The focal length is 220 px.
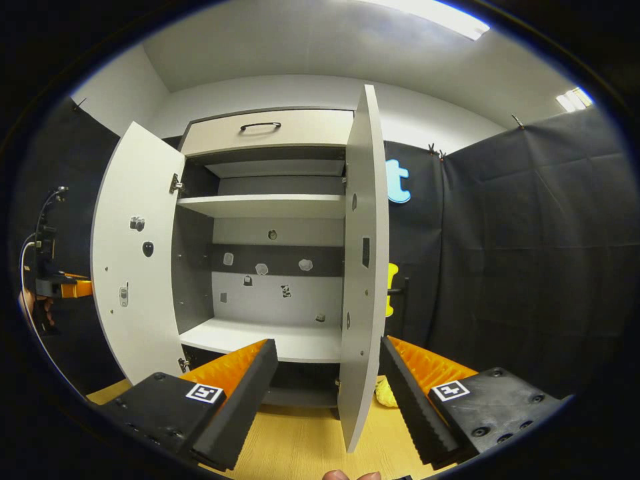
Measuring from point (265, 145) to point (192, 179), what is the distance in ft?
0.92

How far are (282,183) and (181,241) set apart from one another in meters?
0.45

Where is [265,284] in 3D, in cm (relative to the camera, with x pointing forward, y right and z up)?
(78.3, -21.1, -19.1)

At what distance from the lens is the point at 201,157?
0.52 m

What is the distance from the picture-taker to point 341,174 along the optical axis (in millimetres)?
755

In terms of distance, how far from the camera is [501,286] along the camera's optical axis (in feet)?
2.26

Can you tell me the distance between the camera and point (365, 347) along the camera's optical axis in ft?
0.78

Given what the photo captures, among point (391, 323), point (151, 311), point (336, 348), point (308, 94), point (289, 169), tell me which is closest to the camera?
point (151, 311)

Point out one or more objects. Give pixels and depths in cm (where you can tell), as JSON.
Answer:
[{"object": "tabletop", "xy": [299, 443]}, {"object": "shoe cabinet", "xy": [272, 233], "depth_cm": 80.1}]

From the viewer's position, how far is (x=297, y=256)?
2.630 ft

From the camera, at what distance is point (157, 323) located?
391mm

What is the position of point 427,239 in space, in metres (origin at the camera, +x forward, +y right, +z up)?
(1.084, 0.594, 0.005)

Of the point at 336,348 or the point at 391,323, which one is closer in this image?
the point at 336,348

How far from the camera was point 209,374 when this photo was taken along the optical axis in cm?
8.2

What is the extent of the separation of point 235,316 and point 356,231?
2.217 ft

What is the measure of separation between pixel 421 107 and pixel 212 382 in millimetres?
2042

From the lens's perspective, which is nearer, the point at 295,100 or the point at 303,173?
the point at 303,173

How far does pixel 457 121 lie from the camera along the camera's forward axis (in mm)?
1340
